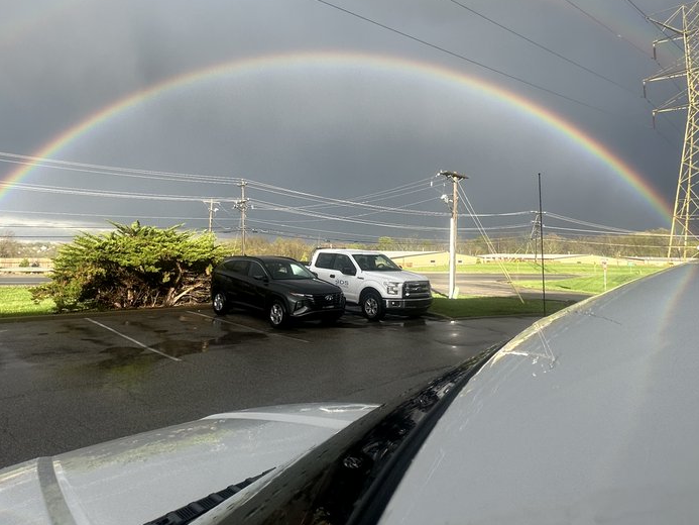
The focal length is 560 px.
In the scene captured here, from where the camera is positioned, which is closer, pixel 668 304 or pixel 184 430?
pixel 668 304

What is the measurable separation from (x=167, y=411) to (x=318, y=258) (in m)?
12.6

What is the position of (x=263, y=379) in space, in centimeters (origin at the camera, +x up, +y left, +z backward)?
(-165, 125, -840)

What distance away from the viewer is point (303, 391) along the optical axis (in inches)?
303

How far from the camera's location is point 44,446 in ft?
17.3

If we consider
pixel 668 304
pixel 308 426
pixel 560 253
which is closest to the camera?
pixel 668 304

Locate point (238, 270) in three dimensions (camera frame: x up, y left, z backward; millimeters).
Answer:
(-167, 3176, -16062)

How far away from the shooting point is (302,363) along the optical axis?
961 cm

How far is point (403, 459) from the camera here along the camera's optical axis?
0.96 meters

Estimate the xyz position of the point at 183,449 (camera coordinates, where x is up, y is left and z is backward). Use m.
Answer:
(-0.70, 0.64, -2.24)

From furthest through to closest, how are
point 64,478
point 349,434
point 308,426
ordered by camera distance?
point 308,426 → point 64,478 → point 349,434

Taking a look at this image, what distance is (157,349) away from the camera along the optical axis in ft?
34.9

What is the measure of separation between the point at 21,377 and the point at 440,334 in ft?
28.7

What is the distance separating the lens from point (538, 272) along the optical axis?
180 feet

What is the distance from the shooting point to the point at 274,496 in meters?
1.08

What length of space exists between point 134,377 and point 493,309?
45.1 feet

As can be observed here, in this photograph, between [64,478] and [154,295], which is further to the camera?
[154,295]

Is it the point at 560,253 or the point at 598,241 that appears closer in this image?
the point at 598,241

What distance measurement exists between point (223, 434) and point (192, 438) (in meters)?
0.13

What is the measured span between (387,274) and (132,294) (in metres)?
7.99

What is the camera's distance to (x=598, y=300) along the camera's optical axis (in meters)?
1.36

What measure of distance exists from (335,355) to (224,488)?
8732 mm

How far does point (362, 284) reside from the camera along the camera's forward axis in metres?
16.7
